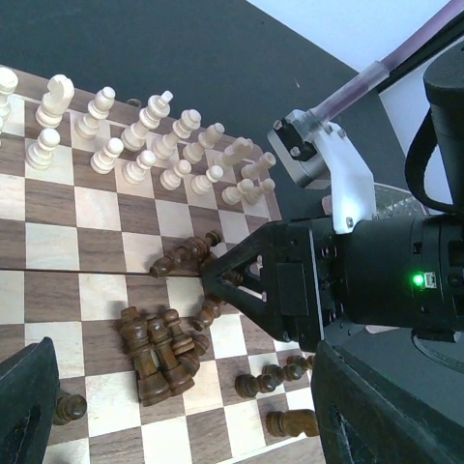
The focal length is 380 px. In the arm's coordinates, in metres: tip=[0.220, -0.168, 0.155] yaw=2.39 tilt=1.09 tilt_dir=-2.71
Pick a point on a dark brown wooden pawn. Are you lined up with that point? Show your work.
Dark brown wooden pawn: pixel (177, 376)
Going straight down, the gripper lands at: (37, 403)
Error right in the picture: about 0.072 m
Error up in the picture: about 0.018 m
Picture right, in the arm's axes = (cos(yaw), sin(yaw)) = (cos(2.39), sin(2.39)) = (-0.731, 0.683)
Picture up, in the arm's axes = (-sin(yaw), cos(yaw)) = (-0.683, -0.731)
Move = error right * picture right + error up * picture up = 0.072 * (-0.731, 0.683) + 0.018 * (-0.683, -0.731) = (-0.065, 0.036) m
Goal = tip + move = (0.220, -0.168) + (-0.065, 0.036) = (0.155, -0.132) m
Distance to move = sqrt((-0.065)^2 + 0.036^2) = 0.074 m
Lined up (within 0.02 m)? 0.074 >= 0.02, so no
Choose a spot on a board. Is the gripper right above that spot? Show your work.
Board: pixel (26, 255)
Going straight down, the gripper lands at: (37, 403)
Error right in the picture: about -0.021 m
Error up in the picture: about 0.074 m
Picture right, in the arm's axes = (cos(yaw), sin(yaw)) = (cos(2.39), sin(2.39)) = (-0.731, 0.683)
Picture up, in the arm's axes = (-sin(yaw), cos(yaw)) = (-0.683, -0.731)
Move = error right * picture right + error up * picture up = -0.021 * (-0.731, 0.683) + 0.074 * (-0.683, -0.731) = (-0.035, -0.068) m
Goal = tip + move = (0.220, -0.168) + (-0.035, -0.068) = (0.185, -0.236) m
Distance to move = sqrt((-0.035)^2 + (-0.068)^2) = 0.076 m
Lined up (within 0.02 m)? 0.076 >= 0.02, so no
